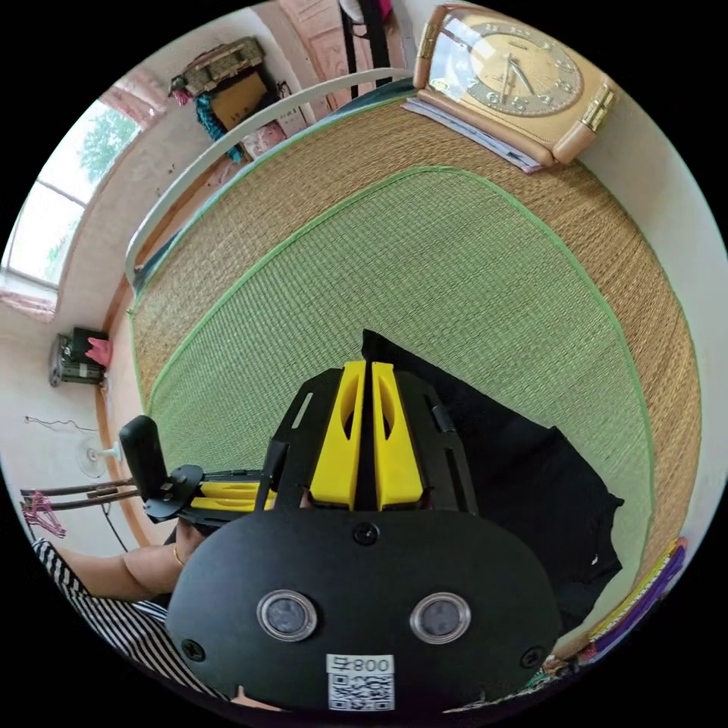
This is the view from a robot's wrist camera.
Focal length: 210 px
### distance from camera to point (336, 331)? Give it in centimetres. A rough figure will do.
Somewhere near 21 cm.

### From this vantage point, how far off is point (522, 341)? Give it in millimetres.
Approximately 168 mm.

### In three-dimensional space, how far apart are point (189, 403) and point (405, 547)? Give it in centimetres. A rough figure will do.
I'd say 34 cm.

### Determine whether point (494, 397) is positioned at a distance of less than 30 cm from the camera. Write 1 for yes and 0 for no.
1

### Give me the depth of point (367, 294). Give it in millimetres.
Looks like 205 mm.

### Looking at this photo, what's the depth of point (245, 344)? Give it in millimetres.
232 mm from the camera.

